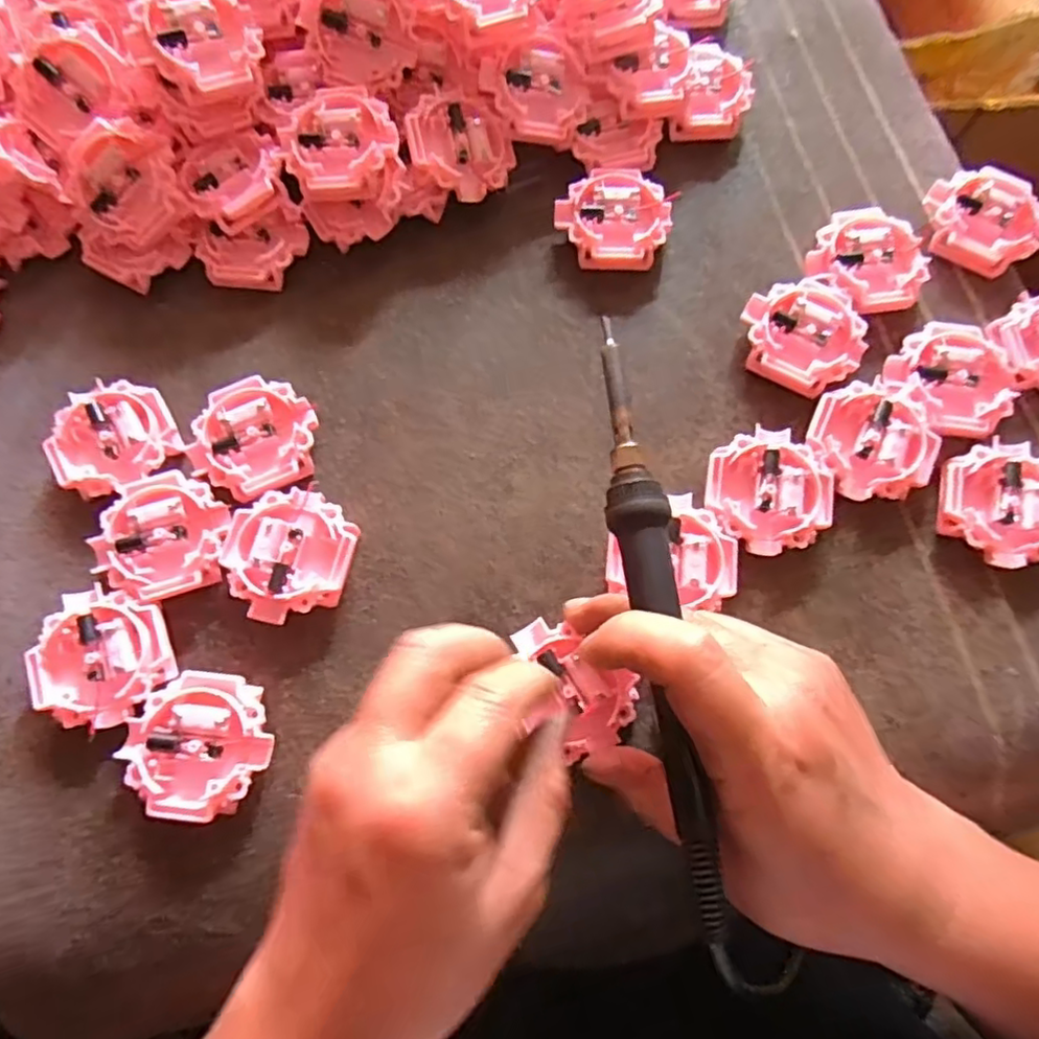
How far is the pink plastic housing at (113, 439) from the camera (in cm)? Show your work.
Endpoints: (49, 465), (167, 406)
Actual size ≈ 5.9 cm
Size in the image = √((167 − 49)² + (465 − 406)²) = 132 px
Focal length ≈ 670 px
Depth = focal length × actual size / size in the image = 670 × 5.9 / 132 = 29.9 cm
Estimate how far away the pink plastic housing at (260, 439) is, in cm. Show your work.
Endpoints: (187, 447), (313, 447)
Actual size ≈ 5.6 cm
Size in the image = 313 − 187 = 126 px
Depth = focal length × actual size / size in the image = 670 × 5.6 / 126 = 29.8 cm
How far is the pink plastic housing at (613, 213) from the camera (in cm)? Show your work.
Endpoints: (553, 220), (672, 220)
Actual size ≈ 5.9 cm
Size in the image = 672 − 553 = 119 px
Depth = focal length × actual size / size in the image = 670 × 5.9 / 119 = 33.2 cm
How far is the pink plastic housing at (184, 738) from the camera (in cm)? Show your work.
Endpoints: (114, 754), (273, 754)
Actual size ≈ 6.2 cm
Size in the image = 273 − 114 = 159 px
Depth = focal length × actual size / size in the image = 670 × 6.2 / 159 = 26.1 cm
